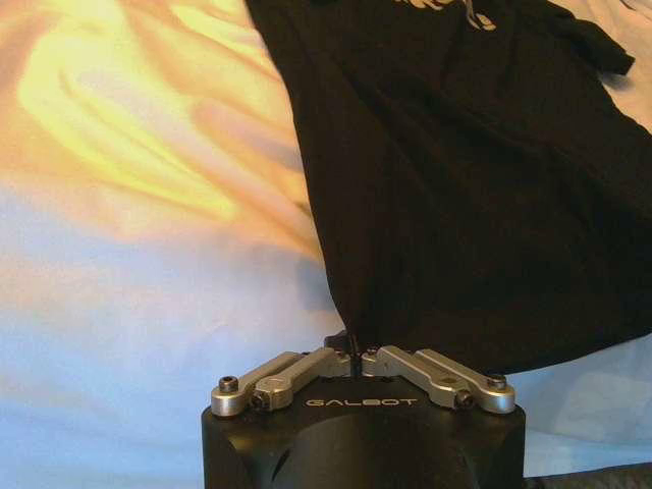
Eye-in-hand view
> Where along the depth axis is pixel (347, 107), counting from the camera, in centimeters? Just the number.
30.1
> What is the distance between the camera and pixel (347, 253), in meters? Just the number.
0.244
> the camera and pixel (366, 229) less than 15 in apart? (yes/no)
Yes
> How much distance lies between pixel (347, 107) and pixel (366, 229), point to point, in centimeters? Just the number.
10.5
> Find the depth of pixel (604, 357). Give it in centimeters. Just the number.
30.6
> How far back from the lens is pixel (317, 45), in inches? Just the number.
13.1
